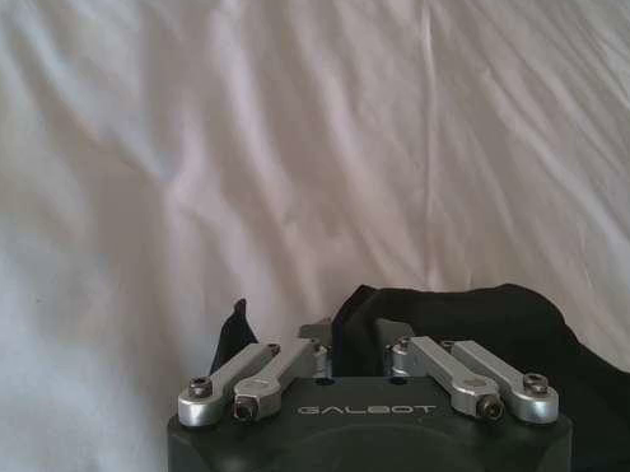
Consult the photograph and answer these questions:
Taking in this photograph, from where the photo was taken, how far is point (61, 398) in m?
0.191

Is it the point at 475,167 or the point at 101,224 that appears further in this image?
the point at 475,167

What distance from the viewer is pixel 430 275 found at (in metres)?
0.342

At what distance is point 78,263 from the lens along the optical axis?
0.225m

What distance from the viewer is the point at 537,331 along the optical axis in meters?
0.322

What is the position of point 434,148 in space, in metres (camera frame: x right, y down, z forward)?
(0.100, -0.073, 0.412)

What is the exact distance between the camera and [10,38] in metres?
0.286

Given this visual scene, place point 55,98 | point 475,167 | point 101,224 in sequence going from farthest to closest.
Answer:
point 475,167, point 55,98, point 101,224

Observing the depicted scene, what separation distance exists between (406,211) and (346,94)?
11.5cm

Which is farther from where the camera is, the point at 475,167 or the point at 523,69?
the point at 523,69

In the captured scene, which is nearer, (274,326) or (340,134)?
(274,326)

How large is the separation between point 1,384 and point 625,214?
55.1 cm

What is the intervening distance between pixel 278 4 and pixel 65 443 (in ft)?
1.255

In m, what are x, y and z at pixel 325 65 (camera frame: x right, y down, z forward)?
(0.009, -0.144, 0.418)

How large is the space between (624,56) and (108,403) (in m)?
0.935

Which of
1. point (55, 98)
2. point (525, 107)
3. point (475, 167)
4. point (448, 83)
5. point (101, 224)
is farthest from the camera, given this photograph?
point (525, 107)

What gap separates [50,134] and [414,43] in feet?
1.197

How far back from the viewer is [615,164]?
56.0cm

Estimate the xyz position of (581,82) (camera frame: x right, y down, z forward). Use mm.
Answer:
(361, -209, 663)

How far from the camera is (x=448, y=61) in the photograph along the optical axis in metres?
0.511

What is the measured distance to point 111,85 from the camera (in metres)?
0.300

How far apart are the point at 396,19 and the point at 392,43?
54mm

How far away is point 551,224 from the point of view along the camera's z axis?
1.474 feet
